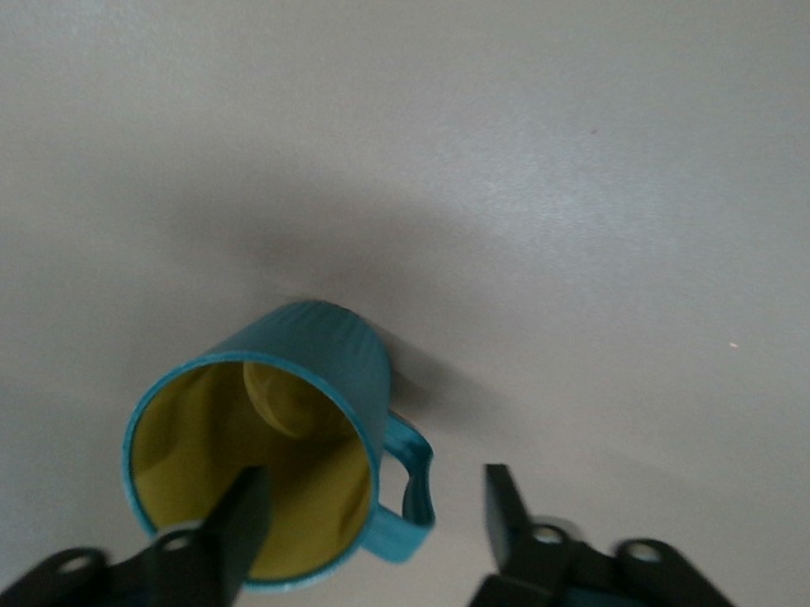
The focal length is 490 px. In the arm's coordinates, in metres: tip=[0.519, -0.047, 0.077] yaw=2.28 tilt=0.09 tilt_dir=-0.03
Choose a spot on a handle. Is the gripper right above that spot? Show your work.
Handle: pixel (395, 536)
Going straight down, the gripper lands at: (375, 483)
Error right in the picture ≈ 0.006 m
Error up in the picture ≈ -0.021 m
Picture right, in the arm's axes = (cos(yaw), sin(yaw)) = (cos(2.28), sin(2.28)) = (-0.651, 0.759)
Picture up, in the arm's axes = (-sin(yaw), cos(yaw)) = (-0.759, -0.651)
Move = error right × picture right + error up × picture up = 0.006 × (-0.651, 0.759) + (-0.021) × (-0.759, -0.651) = (0.012, 0.018) m
Goal = tip + move = (0.519, -0.047) + (0.012, 0.018) = (0.531, -0.029) m
Length of the move = √(0.012² + 0.018²) = 0.022 m
Lined up (within 0.02 m)? 0.022 ≥ 0.02, so no
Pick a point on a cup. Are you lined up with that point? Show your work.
Cup: pixel (291, 397)
Going straight down, the gripper lands at: (375, 483)
Error right in the picture ≈ -0.049 m
Error up in the picture ≈ 0.003 m
Picture right, in the arm's axes = (cos(yaw), sin(yaw)) = (cos(2.28), sin(2.28)) = (-0.651, 0.759)
Picture up, in the arm's axes = (-sin(yaw), cos(yaw)) = (-0.759, -0.651)
Move = error right × picture right + error up × picture up = -0.049 × (-0.651, 0.759) + 0.003 × (-0.759, -0.651) = (0.030, -0.039) m
Goal = tip + move = (0.519, -0.047) + (0.030, -0.039) = (0.549, -0.086) m
Length of the move = √(0.030² + (-0.039)²) = 0.049 m
Lined up (within 0.02 m)? 0.049 ≥ 0.02, so no
